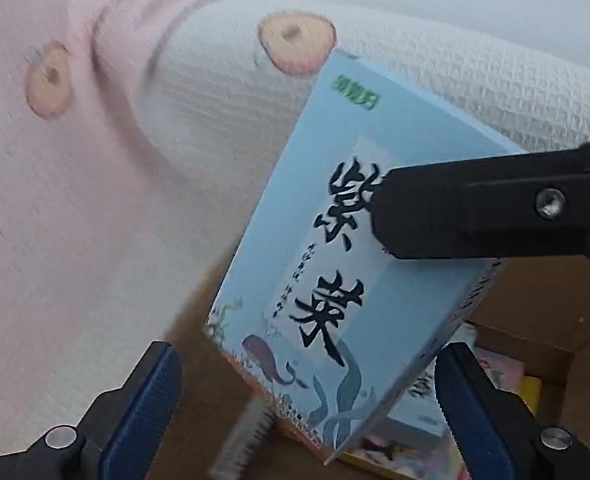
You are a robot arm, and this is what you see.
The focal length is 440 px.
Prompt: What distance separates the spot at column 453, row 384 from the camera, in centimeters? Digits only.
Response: 9.7

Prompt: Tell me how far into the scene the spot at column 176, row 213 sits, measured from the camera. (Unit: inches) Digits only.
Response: 15.7

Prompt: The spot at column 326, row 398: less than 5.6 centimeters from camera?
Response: nope

